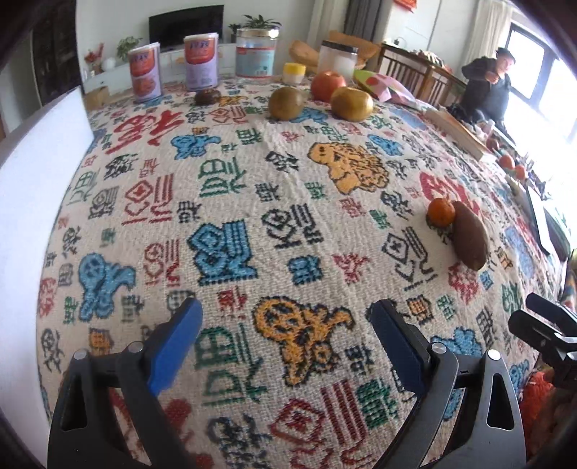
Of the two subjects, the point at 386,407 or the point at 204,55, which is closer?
the point at 386,407

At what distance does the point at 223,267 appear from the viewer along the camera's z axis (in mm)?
142

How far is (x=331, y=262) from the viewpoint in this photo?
0.152 metres

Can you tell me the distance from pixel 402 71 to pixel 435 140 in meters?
1.915

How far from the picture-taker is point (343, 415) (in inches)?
3.74

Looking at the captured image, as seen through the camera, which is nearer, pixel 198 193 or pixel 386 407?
pixel 386 407

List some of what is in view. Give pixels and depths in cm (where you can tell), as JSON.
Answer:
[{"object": "white board", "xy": [32, 173]}, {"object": "green-brown round fruit", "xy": [286, 103], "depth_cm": 24.7}, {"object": "red apple", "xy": [328, 85], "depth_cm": 31.4}, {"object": "yellow pear-like fruit", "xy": [352, 104], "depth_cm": 27.3}, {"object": "white jar", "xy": [339, 60], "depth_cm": 34.9}, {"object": "clear jar", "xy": [257, 54]}]

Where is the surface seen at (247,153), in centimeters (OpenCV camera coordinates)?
(-3.9, -8.9, 21.8)

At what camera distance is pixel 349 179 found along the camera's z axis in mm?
211

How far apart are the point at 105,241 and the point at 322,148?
239mm

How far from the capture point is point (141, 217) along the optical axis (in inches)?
6.16

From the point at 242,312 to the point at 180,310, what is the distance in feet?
0.142

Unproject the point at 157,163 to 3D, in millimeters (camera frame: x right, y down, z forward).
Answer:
(-135, -80, 198)

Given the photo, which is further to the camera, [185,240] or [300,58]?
[300,58]

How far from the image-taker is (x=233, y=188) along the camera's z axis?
18.6 cm

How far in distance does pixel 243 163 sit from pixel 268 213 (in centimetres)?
7.0

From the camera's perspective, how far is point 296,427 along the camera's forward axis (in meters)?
0.090

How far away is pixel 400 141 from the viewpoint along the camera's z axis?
0.958 feet
